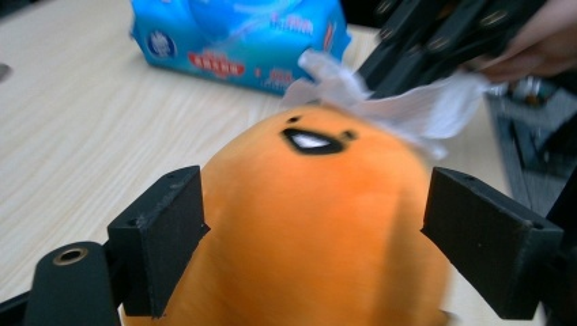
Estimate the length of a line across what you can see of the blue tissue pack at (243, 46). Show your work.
Real size ≈ 21.9 cm
Opposite edges: (140, 46), (346, 46)
Apparent size = 346 - 140 = 206 px
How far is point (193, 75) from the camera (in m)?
0.318
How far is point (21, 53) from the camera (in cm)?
33.2
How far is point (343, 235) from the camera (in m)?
0.106
